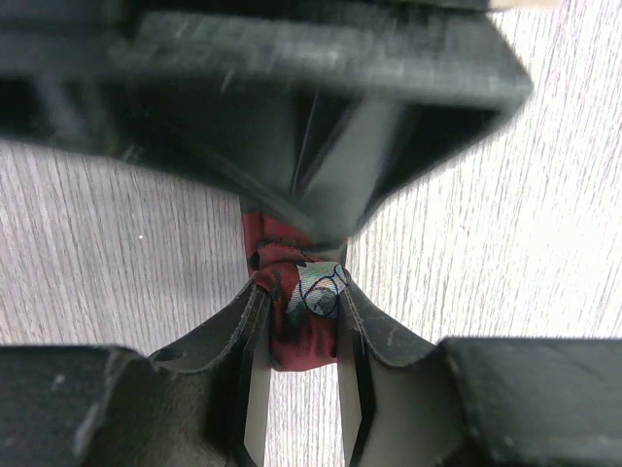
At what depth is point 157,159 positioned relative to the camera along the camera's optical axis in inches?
2.53

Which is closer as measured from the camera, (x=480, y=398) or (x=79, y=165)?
(x=480, y=398)

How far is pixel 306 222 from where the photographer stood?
0.343 feet

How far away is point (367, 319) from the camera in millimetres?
96

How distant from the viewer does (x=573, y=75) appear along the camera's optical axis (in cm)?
14.6

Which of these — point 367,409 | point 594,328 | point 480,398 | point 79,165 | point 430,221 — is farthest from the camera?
point 594,328

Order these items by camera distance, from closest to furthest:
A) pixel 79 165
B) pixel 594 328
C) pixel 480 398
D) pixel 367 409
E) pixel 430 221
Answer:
pixel 480 398 → pixel 367 409 → pixel 79 165 → pixel 430 221 → pixel 594 328

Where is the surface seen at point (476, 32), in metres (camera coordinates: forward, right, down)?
(0.051, 0.022, -0.028)

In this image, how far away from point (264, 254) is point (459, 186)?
84 millimetres

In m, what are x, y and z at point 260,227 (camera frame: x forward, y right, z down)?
(0.145, -0.019, -0.003)

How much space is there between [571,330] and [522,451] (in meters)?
0.20

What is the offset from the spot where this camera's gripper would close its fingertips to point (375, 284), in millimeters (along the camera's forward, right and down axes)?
(20, 31, 3)

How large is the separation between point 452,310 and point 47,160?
178 millimetres

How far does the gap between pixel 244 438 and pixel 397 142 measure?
6.9cm

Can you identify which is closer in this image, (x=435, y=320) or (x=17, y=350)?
(x=17, y=350)

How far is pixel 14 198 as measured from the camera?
0.456ft

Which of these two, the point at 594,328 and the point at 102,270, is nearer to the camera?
the point at 102,270

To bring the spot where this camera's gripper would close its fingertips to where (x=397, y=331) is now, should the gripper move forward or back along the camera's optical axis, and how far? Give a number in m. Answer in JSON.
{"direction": "back", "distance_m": 0.060}

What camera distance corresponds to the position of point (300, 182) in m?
0.09

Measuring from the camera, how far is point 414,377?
0.147 ft

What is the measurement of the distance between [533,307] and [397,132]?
14.7 cm

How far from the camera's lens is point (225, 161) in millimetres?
78

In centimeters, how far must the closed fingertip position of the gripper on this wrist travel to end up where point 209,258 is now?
4.0

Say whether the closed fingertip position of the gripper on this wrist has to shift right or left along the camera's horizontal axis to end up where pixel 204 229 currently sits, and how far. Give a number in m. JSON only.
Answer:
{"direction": "left", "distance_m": 0.039}

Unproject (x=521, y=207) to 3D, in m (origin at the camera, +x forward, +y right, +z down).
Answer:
(0.163, 0.090, -0.012)

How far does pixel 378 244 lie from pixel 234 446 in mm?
106

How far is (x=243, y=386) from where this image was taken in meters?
0.07
